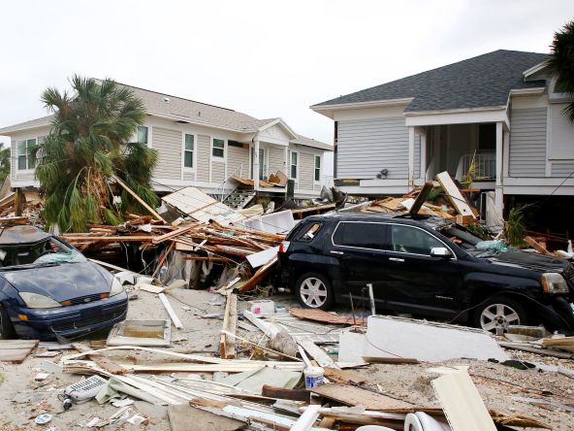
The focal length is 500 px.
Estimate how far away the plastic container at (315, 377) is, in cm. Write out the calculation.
Endpoints: (310, 366), (310, 389)
Real span ~ 21.7 cm
Span in the image = 389 - 366 = 23 px
Distance = focal length * real span / span in the image = 500 * 21.7 / 23 = 471.7 cm
